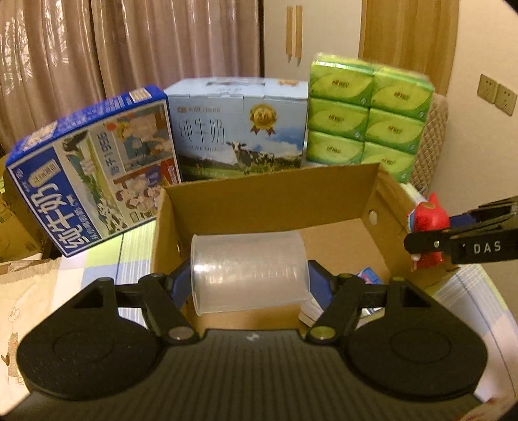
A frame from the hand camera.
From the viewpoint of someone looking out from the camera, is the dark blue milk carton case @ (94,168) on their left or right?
Left
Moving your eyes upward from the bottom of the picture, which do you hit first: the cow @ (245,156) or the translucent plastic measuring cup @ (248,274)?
The translucent plastic measuring cup
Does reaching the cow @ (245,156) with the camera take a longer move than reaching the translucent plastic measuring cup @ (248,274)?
Yes
